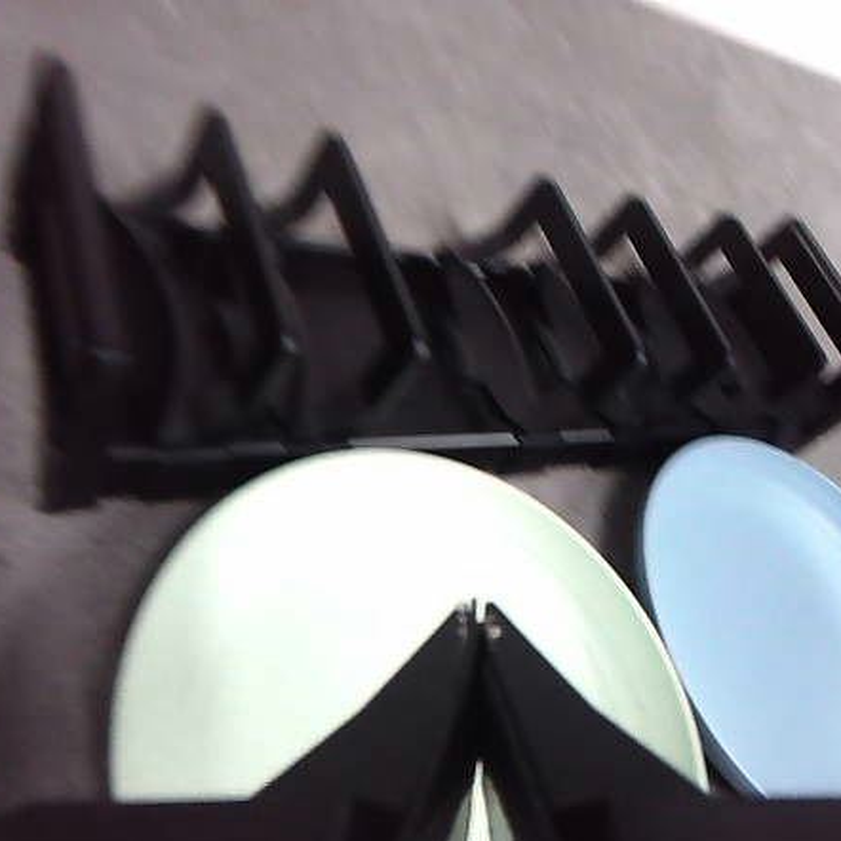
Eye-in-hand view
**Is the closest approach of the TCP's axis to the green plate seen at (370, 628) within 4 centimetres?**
no

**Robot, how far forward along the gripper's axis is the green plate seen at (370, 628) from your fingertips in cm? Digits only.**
15.2

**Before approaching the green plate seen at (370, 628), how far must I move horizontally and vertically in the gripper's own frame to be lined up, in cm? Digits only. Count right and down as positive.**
[-3.8, 9.3]

